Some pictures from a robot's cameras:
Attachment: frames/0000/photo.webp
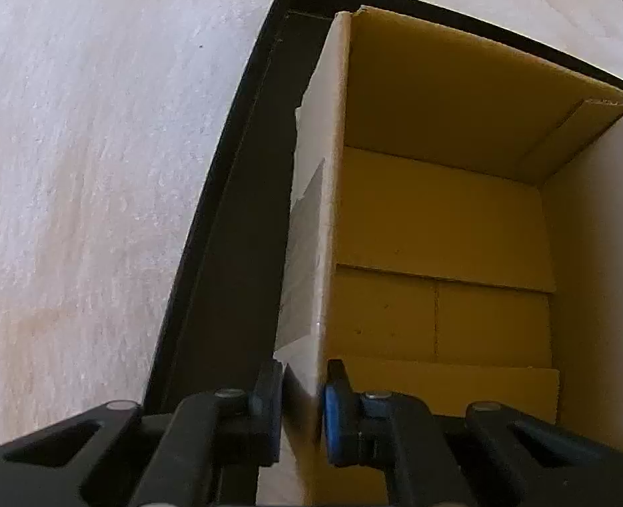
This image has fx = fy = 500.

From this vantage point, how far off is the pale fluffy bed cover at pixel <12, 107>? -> Around 24.0 centimetres.
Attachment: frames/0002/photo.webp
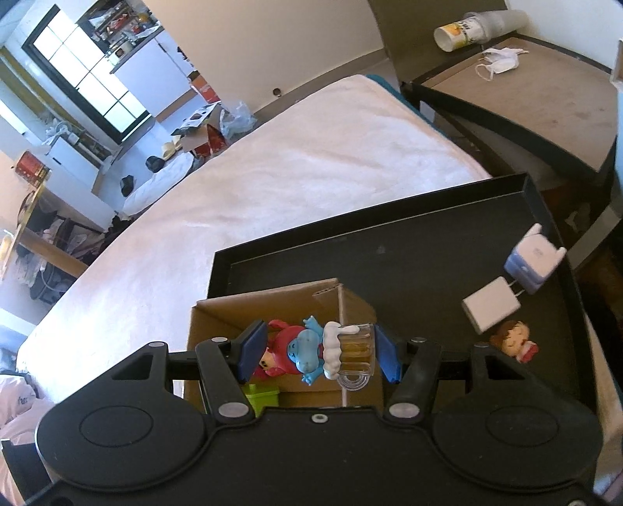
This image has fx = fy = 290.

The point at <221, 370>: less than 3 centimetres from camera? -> no
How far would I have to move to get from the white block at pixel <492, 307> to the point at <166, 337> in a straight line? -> My estimate is 41.4 centimetres.
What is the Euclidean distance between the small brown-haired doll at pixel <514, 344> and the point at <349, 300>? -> Roughly 14.2 centimetres in a straight line.
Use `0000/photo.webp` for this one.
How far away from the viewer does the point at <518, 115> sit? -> Roughly 20.3 centimetres.
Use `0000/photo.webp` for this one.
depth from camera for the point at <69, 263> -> About 21.4 centimetres.
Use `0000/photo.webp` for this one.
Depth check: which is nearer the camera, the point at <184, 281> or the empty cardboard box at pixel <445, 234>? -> The point at <184, 281> is the nearer one.
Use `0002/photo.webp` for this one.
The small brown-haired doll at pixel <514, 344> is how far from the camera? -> The camera is 18.7 centimetres from the small brown-haired doll at pixel <514, 344>.
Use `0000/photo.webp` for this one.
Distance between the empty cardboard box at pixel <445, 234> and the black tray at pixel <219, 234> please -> They're about 10.9 centimetres apart.
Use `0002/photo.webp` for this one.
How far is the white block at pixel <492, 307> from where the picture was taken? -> I'd estimate 21.4 centimetres.
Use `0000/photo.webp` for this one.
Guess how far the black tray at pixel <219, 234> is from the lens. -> The depth is 23.0 centimetres.
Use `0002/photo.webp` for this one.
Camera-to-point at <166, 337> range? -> The camera is 37.5 centimetres from the point at <166, 337>.
